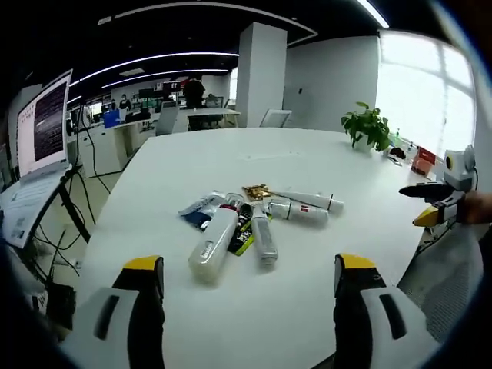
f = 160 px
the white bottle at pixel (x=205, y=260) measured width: 4.1 centimeters
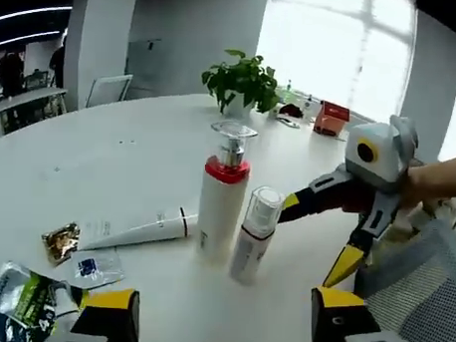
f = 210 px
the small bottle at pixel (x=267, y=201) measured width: 3.2 centimeters
